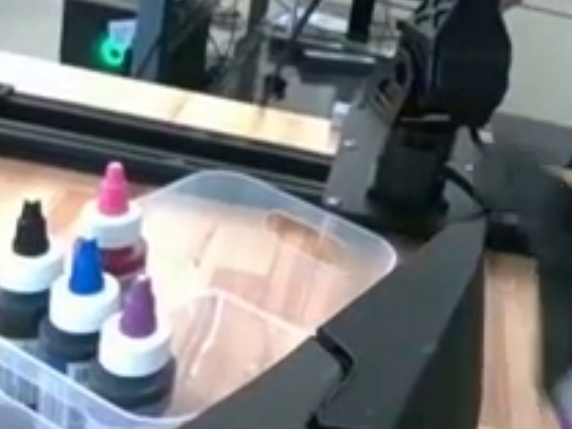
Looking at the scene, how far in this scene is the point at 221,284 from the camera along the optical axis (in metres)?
0.624

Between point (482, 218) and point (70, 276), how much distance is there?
37.2 centimetres

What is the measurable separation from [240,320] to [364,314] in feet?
1.689

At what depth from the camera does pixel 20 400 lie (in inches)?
17.22

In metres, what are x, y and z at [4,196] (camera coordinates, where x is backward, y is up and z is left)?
(-0.693, 0.015, 0.189)

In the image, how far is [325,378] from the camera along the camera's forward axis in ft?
0.234

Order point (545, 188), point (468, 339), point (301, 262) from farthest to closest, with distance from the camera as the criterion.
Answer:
1. point (301, 262)
2. point (545, 188)
3. point (468, 339)

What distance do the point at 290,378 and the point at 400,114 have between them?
605mm

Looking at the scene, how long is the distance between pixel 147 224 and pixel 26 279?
23.1 cm

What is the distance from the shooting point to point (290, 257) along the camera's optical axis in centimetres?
66.6

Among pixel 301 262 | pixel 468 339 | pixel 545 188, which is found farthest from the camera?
pixel 301 262

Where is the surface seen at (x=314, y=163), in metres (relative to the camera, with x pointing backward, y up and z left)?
(-0.772, 0.043, -0.026)

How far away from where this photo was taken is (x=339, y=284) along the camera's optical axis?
640 millimetres

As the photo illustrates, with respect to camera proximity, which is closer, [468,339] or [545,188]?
[468,339]

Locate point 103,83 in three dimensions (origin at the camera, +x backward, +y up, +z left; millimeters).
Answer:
(-861, 119, 158)

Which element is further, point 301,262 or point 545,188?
point 301,262

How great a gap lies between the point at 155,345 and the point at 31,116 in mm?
425

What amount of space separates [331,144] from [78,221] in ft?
0.789

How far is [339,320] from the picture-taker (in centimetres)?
8.2

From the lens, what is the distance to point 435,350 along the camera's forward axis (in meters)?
0.075

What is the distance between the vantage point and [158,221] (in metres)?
0.685

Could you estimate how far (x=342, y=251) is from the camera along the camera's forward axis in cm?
67.8
